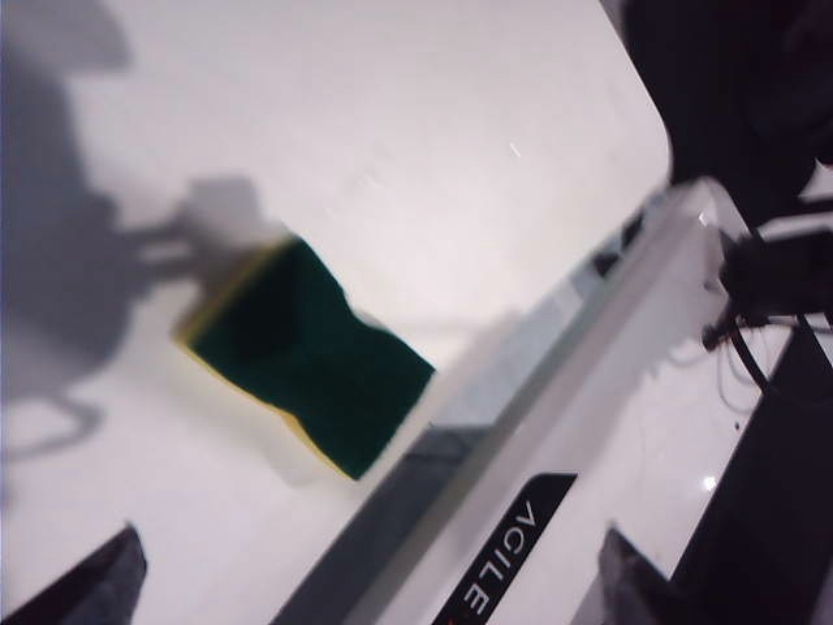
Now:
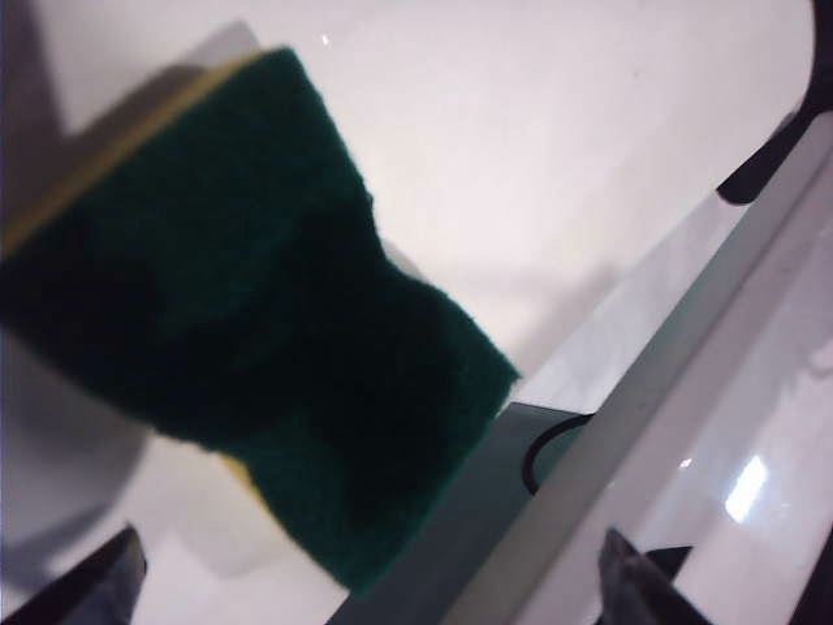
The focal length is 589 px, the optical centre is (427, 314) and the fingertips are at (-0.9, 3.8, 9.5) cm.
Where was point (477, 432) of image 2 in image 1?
[413, 400]
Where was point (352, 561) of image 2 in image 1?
[352, 460]
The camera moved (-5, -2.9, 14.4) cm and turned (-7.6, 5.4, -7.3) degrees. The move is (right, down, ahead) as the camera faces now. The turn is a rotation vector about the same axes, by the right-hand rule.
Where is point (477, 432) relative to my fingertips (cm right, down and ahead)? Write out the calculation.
Match in image 1: (413, 400)
Lens distortion: small
Corrected for the turn = (413, 400) rotated by (7.6, -5.4, 7.3) degrees = (352, 316)
Parallax in x = 352 - 477 = -125 px
Pixels from centre = 352 - 427 = -75 px
Depth = (focal length · move right - pixels from centre · move ahead) / parallax = (589 · (-5) - (-75) · 14.4) / (-125) = (-2945 - (-1080)) / (-125) = -1865 / (-125) = 14.9 cm
Right of the camera = (x - centre x) · depth / focal length = (477 - 427) · 14.9 / 589 = 1.3 cm
Down from the camera = (y - centre y) · depth / focal length = (432 - 314) · 14.9 / 589 = 3.0 cm
From the fingertips = (right, down, depth) - fingertips = (1.3, 3.0, 14.9) - (-0.9, 3.8, 9.5) = (2.2, -0.8, 5.4) cm
If I closed now, would that point be between the fingertips? no
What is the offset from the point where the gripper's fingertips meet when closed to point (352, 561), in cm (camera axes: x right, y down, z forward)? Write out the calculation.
Match in image 1: (352, 460)
Lens distortion: small
Corrected for the turn = (352, 460) rotated by (7.6, -5.4, 7.3) degrees = (284, 367)
Parallax in y = 367 - 561 = -194 px
Pixels from centre = 367 - 314 = 53 px
Depth = (focal length · move down - pixels from centre · move ahead) / parallax = (589 · (-2.9) - 53 · 14.4) / (-194) = (-1708.1 - 763.2) / (-194) = -2471.3 / (-194) = 12.7 cm
Right of the camera = (x - centre x) · depth / focal length = (352 - 427) · 12.7 / 589 = -1.6 cm
Down from the camera = (y - centre y) · depth / focal length = (561 - 314) · 12.7 / 589 = 5.3 cm
From the fingertips = (right, down, depth) - fingertips = (-1.6, 5.3, 12.7) - (-0.9, 3.8, 9.5) = (-0.7, 1.5, 3.2) cm
If I closed now, would that point be between the fingertips? no
